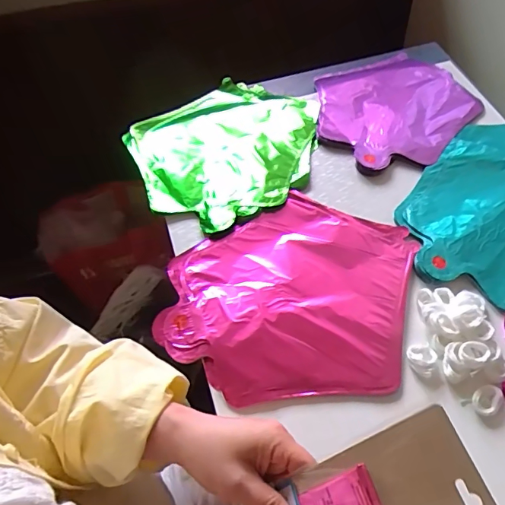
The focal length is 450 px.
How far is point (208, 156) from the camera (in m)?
0.58
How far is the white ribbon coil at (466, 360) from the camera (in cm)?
41.9
